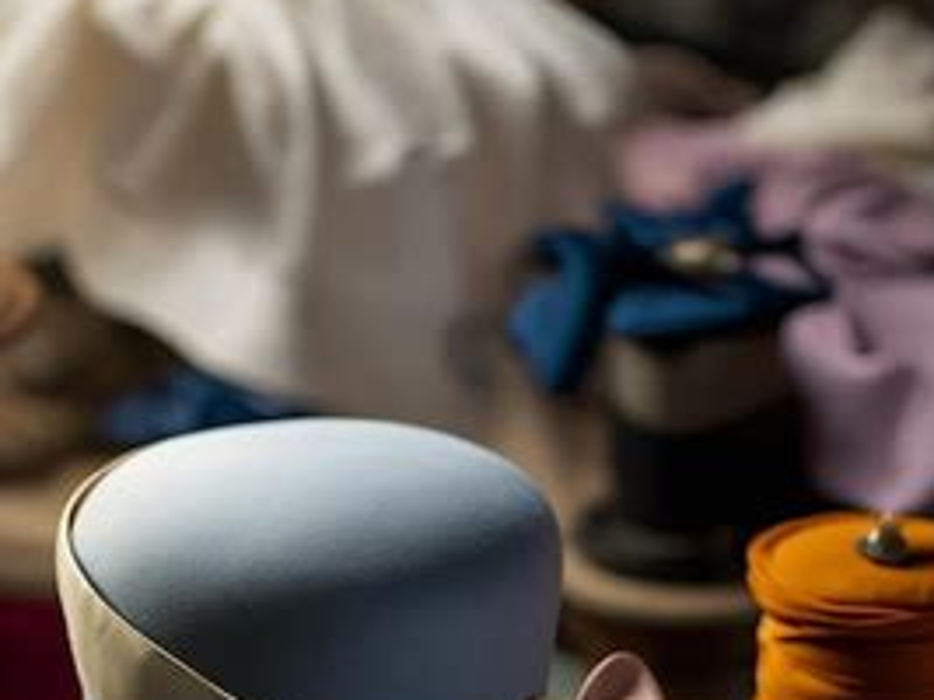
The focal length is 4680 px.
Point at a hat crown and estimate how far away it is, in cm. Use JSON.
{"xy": [327, 596], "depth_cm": 173.9}
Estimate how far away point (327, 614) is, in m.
1.739
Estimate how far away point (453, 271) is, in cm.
229.0
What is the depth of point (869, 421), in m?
2.082
